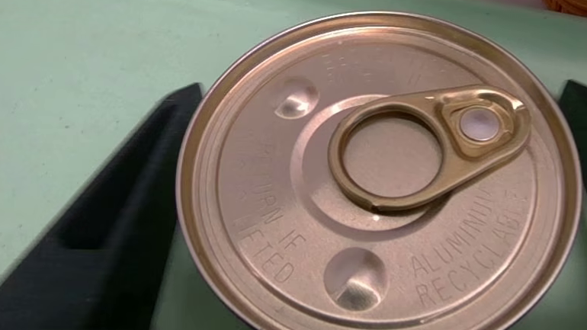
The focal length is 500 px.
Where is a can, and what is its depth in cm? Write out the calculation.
Position in the image: (379, 168)
Endpoints: (177, 189), (581, 189)
Size in the image = 581 - 177 = 404 px
Physical size ≈ 7.1 cm
Distance from the camera = focal length · physical size / size in the image = 500 · 7.1 / 404 = 8.8 cm
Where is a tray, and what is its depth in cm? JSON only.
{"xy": [49, 22], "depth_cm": 16.7}
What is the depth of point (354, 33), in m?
0.099
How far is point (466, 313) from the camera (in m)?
0.077
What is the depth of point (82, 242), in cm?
7.8
